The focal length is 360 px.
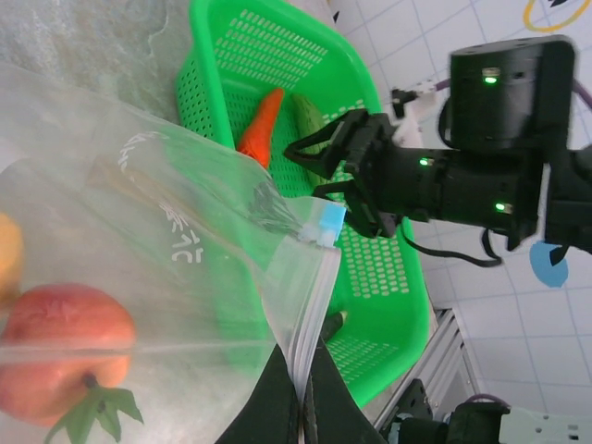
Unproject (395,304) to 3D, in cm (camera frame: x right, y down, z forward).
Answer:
(11.9, 9.6, 43.0)

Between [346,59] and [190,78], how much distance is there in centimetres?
20.7

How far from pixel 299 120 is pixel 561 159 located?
307mm

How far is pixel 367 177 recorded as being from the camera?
28.7cm

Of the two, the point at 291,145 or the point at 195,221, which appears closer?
the point at 291,145

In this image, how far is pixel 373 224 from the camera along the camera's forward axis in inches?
12.96

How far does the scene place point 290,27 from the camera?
1.196 feet

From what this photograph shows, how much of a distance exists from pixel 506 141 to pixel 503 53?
0.168 ft

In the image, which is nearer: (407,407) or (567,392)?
(407,407)

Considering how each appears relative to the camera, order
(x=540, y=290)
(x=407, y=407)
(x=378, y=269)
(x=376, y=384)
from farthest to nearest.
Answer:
(x=540, y=290) → (x=407, y=407) → (x=378, y=269) → (x=376, y=384)

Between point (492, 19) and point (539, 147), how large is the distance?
1.522ft

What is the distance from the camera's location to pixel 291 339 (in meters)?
0.083

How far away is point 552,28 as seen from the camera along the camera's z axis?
52.4cm

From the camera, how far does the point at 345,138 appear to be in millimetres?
296

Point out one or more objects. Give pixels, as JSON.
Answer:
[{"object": "zipper", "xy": [310, 305]}, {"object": "red fruit", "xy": [66, 344]}]

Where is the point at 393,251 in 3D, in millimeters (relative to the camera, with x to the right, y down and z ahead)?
(118, 33, 434)

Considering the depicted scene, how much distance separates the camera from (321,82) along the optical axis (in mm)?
458

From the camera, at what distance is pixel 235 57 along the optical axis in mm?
375
